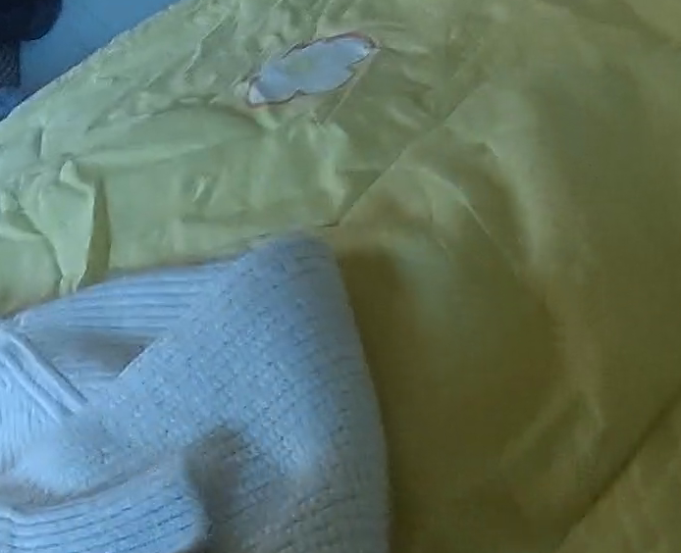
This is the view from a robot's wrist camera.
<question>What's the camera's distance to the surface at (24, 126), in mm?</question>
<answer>Roughly 445 mm.</answer>
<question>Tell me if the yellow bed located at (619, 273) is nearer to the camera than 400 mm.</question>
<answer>Yes</answer>
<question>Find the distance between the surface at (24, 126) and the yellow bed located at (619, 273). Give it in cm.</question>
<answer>Just about 39.6 cm.</answer>
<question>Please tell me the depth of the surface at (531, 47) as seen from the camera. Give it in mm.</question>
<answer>Somewhere near 256 mm.</answer>
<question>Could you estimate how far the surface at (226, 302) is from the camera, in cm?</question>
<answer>It's roughly 18.8 cm from the lens.</answer>
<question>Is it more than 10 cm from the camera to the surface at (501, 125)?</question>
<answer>Yes</answer>
